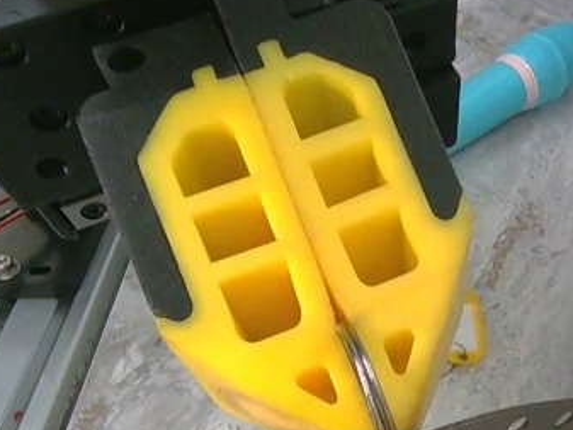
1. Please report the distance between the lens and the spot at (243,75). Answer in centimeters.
Looks like 11.0 centimeters.
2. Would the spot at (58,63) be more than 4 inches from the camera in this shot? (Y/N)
Y
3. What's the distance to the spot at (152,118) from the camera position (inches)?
Roughly 4.3 inches from the viewpoint.
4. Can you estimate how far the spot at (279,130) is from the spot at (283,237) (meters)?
Roughly 0.017 meters.
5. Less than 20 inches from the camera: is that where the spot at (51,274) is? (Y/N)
Y
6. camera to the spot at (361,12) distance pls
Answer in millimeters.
Approximately 112 millimeters.
